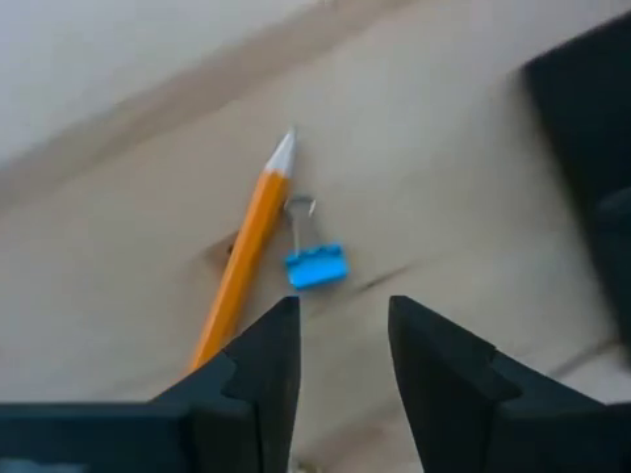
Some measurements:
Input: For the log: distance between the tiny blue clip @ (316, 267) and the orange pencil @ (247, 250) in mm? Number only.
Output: 19
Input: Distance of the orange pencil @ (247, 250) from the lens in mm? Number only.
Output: 115
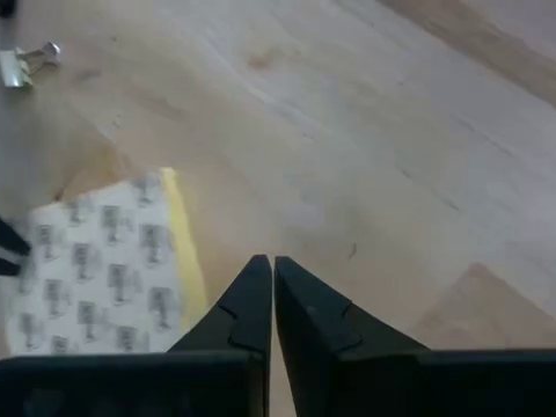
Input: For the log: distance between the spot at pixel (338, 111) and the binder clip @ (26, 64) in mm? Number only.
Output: 126
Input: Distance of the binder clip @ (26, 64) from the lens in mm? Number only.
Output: 143
